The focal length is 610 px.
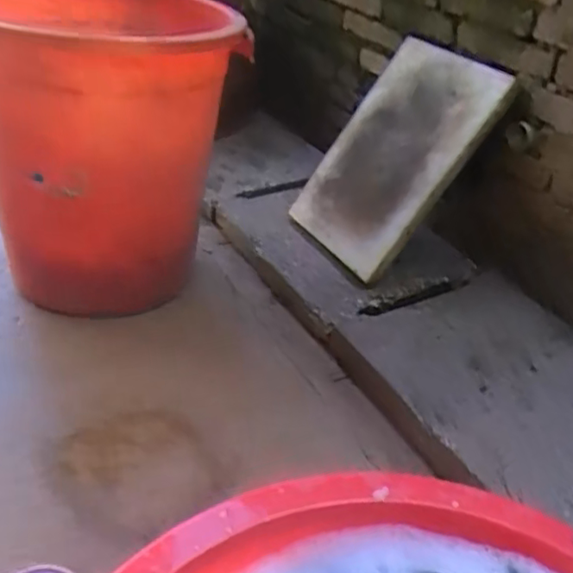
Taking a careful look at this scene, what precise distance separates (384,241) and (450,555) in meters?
0.640

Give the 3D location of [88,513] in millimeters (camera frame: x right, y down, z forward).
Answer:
(-262, 301, 803)

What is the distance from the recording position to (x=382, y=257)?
45.40 inches

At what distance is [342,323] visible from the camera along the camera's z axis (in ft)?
3.599

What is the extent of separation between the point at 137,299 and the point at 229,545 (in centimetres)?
95.6

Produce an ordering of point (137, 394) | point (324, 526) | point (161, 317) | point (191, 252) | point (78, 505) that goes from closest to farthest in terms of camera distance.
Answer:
point (324, 526)
point (78, 505)
point (137, 394)
point (161, 317)
point (191, 252)

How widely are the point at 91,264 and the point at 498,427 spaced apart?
952mm

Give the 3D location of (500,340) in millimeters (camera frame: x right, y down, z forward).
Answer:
(368, 93, 1040)

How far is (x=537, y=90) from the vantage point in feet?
3.501

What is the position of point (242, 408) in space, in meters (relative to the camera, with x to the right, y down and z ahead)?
(-0.067, 0.188, 0.933)

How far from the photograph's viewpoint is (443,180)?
1106 mm

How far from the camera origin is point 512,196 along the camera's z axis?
1243 millimetres

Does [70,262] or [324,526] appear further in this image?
[70,262]

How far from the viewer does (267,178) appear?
4.790 feet

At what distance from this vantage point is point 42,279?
1432 millimetres

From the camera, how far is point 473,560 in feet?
2.086

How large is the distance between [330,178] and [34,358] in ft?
2.213

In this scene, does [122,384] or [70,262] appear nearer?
[122,384]

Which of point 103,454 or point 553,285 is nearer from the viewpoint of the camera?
point 103,454

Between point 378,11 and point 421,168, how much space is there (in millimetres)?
465

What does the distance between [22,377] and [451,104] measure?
0.882 metres

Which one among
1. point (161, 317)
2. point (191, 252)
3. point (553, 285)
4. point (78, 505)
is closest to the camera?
point (78, 505)

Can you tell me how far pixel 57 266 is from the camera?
1.393 m
